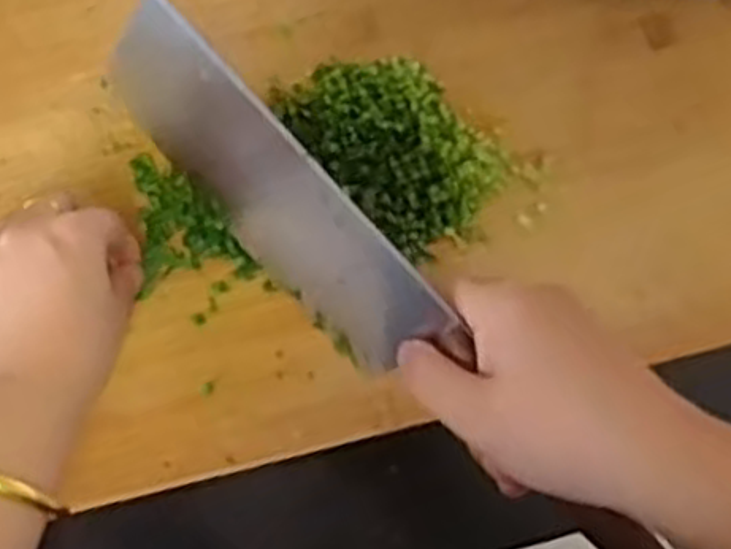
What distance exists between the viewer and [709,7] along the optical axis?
58.0 centimetres

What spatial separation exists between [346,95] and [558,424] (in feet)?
0.675

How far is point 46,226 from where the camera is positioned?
394 millimetres

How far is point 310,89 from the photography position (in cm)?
51.5

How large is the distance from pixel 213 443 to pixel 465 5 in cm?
25.9

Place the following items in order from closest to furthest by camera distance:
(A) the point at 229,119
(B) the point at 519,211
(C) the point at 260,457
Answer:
(A) the point at 229,119, (C) the point at 260,457, (B) the point at 519,211

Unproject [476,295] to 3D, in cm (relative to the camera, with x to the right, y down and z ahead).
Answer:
(3.8, 0.7, 40.1)

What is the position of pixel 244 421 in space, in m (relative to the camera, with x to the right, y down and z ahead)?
(-0.056, 0.066, 0.479)

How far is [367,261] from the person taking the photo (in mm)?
417

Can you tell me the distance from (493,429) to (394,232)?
0.485 feet

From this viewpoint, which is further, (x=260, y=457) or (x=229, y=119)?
(x=260, y=457)

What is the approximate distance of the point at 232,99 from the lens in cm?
39.8

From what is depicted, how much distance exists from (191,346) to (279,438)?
0.057 meters

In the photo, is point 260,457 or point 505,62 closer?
point 260,457

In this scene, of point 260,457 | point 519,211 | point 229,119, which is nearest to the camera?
point 229,119

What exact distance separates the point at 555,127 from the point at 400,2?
0.327ft

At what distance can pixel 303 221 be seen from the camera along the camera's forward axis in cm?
42.4

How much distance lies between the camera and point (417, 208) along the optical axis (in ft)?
1.656

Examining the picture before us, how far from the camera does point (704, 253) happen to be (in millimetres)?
552

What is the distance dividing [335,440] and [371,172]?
4.91 inches

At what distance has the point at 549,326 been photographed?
391mm

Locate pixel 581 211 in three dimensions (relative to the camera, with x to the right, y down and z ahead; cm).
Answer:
(10.0, -3.2, 54.1)
